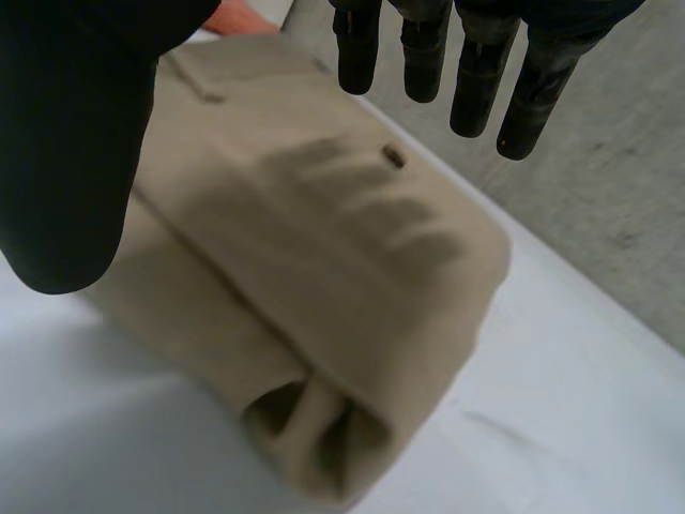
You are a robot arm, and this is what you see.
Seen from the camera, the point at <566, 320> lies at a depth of 38.0 cm.
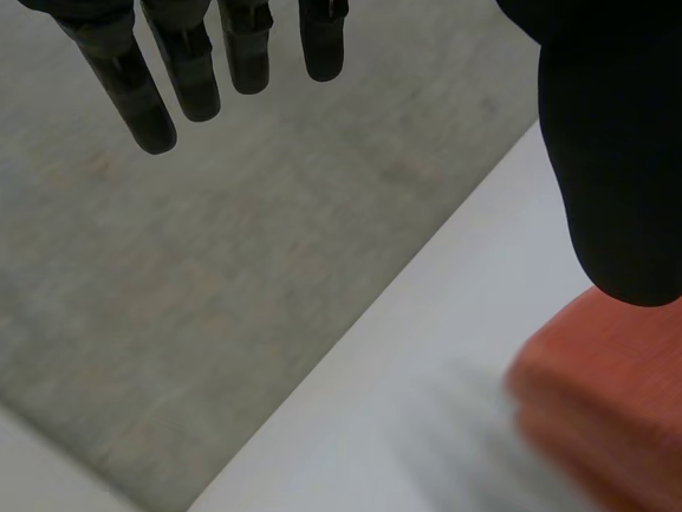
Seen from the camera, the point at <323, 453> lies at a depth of 45.9 cm.
